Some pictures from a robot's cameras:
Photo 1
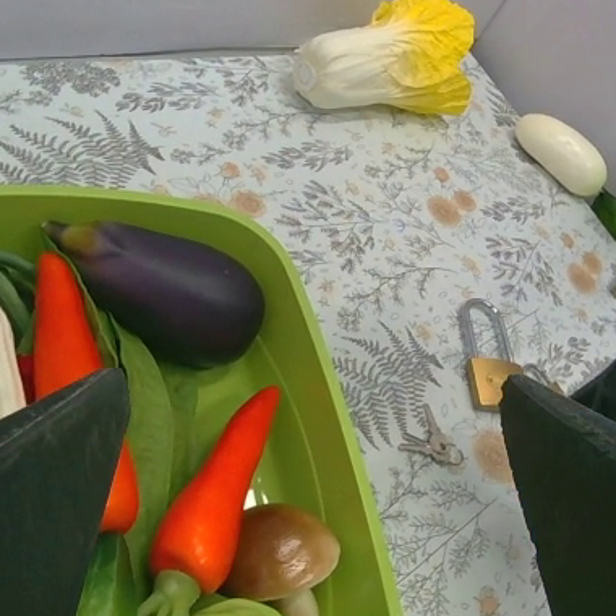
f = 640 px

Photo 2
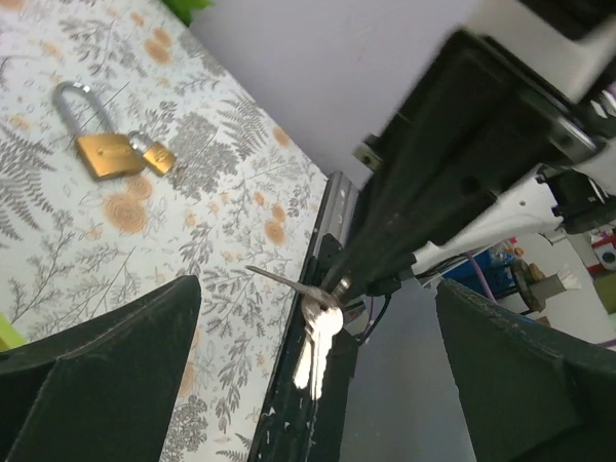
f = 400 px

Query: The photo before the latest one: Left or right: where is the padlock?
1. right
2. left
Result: 1.
